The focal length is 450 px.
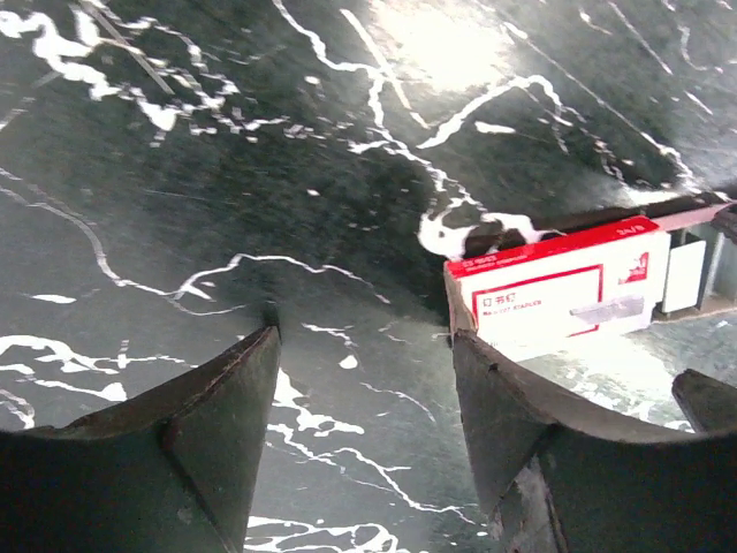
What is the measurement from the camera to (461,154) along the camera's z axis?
13.0 centimetres

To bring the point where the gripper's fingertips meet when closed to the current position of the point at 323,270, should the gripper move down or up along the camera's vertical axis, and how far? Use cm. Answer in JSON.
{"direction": "up", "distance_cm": 2.3}

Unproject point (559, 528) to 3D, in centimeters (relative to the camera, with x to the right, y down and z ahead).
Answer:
(3.0, 3.9, 7.0)

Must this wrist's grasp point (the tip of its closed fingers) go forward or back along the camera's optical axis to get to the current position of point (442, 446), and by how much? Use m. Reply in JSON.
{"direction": "forward", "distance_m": 0.040}

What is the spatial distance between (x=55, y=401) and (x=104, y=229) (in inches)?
2.79

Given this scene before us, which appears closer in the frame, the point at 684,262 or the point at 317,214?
the point at 317,214

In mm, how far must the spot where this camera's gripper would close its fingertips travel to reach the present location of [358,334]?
7

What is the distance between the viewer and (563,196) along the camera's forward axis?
14.0 cm

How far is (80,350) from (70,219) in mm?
47

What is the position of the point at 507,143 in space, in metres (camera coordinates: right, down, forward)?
(0.040, -0.040, 0.130)

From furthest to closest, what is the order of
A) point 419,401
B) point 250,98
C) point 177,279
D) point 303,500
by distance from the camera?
point 303,500 > point 419,401 > point 177,279 > point 250,98

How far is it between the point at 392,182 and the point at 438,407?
94 mm

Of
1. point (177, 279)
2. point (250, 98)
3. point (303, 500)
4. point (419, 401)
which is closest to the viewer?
point (250, 98)

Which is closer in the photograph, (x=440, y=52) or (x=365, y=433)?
(x=440, y=52)

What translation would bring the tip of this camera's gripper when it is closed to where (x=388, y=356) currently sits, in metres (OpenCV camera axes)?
(0.009, 0.008, 0.013)

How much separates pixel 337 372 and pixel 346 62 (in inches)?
4.01

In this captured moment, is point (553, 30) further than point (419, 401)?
No

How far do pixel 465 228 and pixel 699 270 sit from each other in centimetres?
9.1

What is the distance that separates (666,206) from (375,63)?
10.6cm

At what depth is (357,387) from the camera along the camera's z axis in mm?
168

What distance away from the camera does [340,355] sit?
0.160 m

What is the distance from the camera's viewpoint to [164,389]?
92 millimetres

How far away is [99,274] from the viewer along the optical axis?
13.4 cm

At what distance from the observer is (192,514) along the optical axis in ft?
0.260

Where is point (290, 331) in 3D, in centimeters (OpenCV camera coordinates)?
(-2.7, 1.7, 15.2)

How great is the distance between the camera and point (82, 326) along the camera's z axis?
14.2cm

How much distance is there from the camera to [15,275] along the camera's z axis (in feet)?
0.431
